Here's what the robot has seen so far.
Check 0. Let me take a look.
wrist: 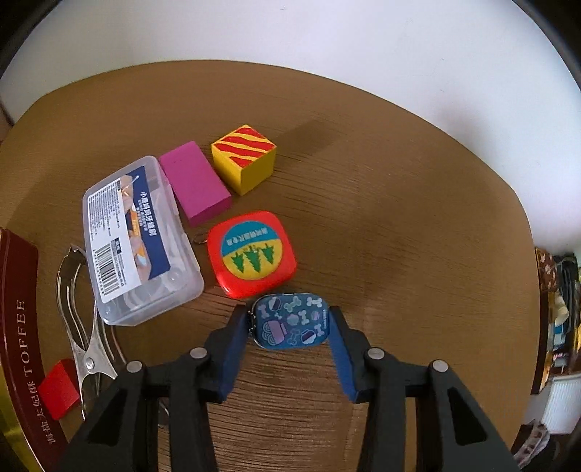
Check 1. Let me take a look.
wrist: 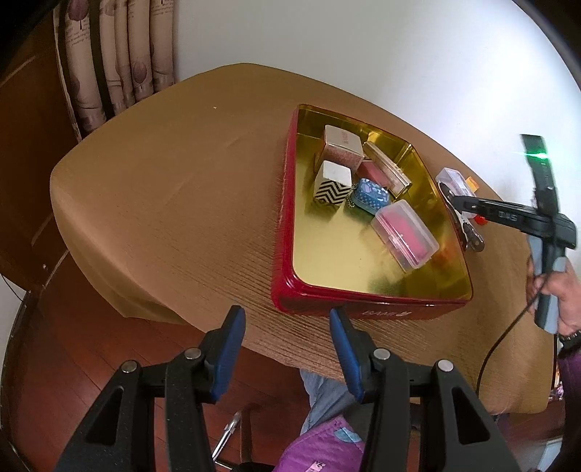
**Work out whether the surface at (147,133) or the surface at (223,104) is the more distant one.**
surface at (223,104)

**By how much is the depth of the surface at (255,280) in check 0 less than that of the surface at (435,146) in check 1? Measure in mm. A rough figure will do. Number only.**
306

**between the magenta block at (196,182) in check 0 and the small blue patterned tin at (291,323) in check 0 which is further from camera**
magenta block

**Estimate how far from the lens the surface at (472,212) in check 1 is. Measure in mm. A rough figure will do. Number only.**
249

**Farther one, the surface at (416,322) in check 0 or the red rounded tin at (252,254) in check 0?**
surface at (416,322) in check 0

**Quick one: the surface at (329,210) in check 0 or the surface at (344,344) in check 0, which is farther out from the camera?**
surface at (329,210) in check 0

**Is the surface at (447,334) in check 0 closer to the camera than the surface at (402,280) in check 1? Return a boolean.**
true

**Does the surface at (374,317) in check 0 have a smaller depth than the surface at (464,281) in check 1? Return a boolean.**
true

